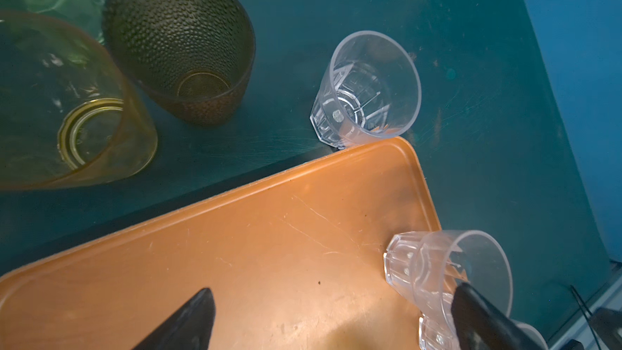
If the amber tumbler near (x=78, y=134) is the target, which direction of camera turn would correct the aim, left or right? left
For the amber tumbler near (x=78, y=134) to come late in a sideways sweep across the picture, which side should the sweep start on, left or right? right
